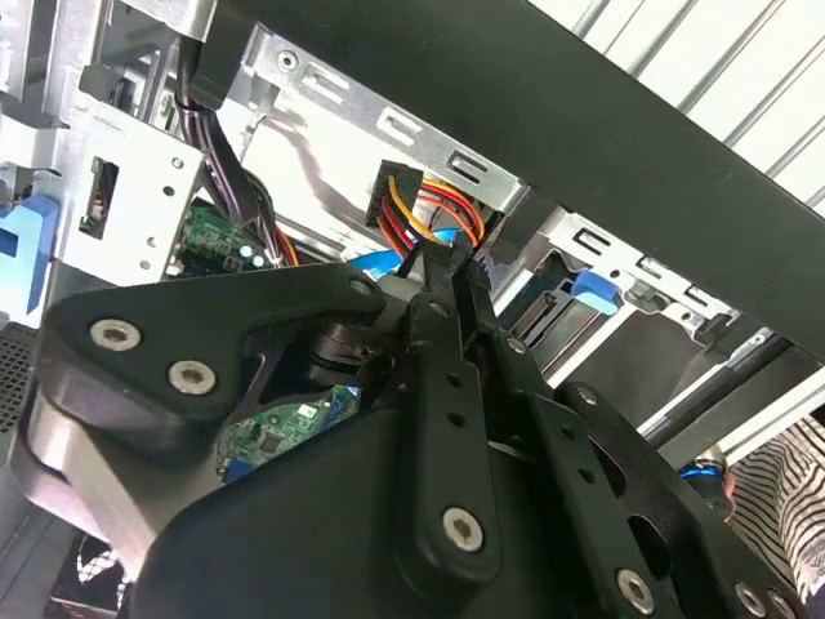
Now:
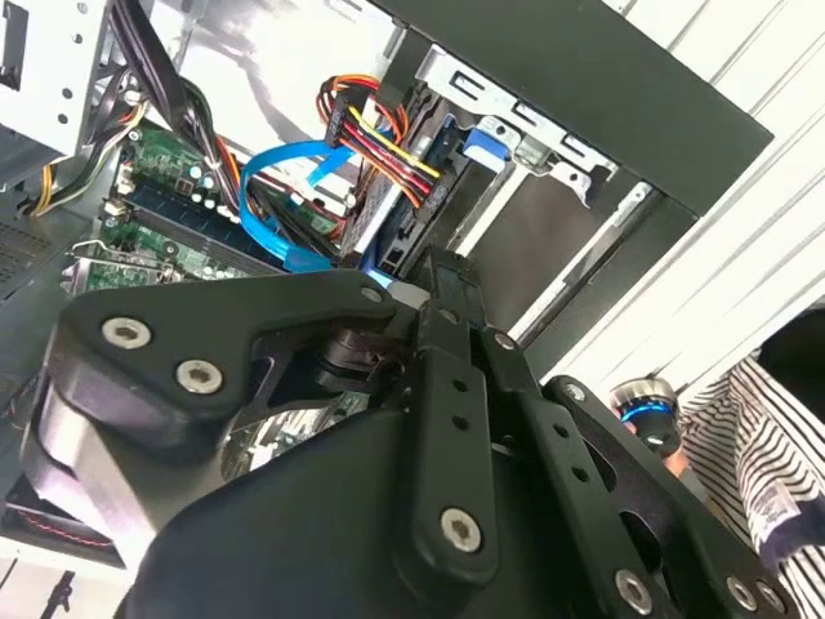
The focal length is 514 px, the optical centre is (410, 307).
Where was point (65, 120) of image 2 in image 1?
[147, 266]
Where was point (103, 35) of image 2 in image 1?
[195, 184]
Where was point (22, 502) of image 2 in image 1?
[67, 594]
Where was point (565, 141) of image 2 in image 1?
[688, 291]
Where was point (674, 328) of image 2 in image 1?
hidden
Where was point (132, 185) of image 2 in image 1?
[180, 265]
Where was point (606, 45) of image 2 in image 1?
[753, 209]
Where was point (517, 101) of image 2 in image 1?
[643, 255]
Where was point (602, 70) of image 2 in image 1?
[745, 232]
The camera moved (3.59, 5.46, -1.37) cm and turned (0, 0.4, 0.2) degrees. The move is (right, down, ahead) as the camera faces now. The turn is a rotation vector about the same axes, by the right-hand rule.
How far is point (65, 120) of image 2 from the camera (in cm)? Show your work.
Same point in image 1: (147, 266)
Lens distortion: small
Corrected for the turn = (147, 266) rotated by (0, -0.4, -0.2) degrees = (142, 267)
Disparity in y = 267 − 120 = 147 px
Pixels from centre = 267 − 307 = -40 px
Depth = (focal length × move down − pixels from centre × move ahead) ÷ disparity = (514 × 5.46 − (-40) × (-1.37)) ÷ 147 = (2806.44 − 54.8) ÷ 147 = 2751.64 ÷ 147 = 18.7 cm
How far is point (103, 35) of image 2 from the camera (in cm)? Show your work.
Same point in image 1: (195, 184)
Lens distortion: small
Corrected for the turn = (195, 184) rotated by (0, -0.4, -0.2) degrees = (190, 184)
Disparity in y = 184 − 35 = 149 px
Pixels from centre = 184 − 307 = -123 px
Depth = (focal length × move down − pixels from centre × move ahead) ÷ disparity = (514 × 5.46 − (-123) × (-1.37)) ÷ 149 = (2806.44 − 168.51) ÷ 149 = 2637.93 ÷ 149 = 17.7 cm
